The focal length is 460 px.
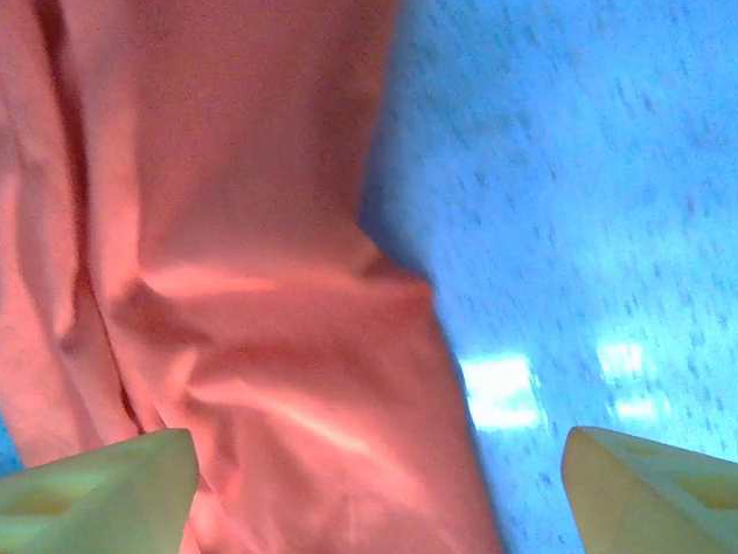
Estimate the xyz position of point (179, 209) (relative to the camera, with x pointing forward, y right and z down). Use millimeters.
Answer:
(182, -75, -27)

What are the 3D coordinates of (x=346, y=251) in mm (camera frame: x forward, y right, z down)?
(167, -8, -9)

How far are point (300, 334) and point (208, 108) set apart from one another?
0.09 metres

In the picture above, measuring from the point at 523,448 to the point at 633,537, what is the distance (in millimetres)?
106

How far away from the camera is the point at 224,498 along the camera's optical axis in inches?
8.42

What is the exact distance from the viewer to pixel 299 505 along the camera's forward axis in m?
0.20

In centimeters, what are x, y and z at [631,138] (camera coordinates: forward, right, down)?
(13.9, 8.0, -4.2)

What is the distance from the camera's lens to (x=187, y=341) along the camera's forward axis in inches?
7.63

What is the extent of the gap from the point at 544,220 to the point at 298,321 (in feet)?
0.32

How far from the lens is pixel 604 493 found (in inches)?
3.07

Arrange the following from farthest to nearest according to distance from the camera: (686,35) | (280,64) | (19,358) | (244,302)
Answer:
(19,358) > (244,302) > (280,64) > (686,35)

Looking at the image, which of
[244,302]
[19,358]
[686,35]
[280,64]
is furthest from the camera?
[19,358]

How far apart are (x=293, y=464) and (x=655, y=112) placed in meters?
0.19

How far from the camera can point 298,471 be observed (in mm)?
200

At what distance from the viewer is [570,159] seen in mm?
144

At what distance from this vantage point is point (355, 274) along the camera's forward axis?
0.17 metres

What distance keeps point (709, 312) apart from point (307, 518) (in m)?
0.18

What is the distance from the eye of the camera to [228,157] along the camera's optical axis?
0.17m

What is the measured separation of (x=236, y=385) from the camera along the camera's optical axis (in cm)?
19.7

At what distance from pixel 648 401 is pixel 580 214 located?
0.07 metres

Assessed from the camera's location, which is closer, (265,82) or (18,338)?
(265,82)

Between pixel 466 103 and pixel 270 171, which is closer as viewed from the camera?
pixel 466 103

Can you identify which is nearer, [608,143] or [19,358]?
[608,143]
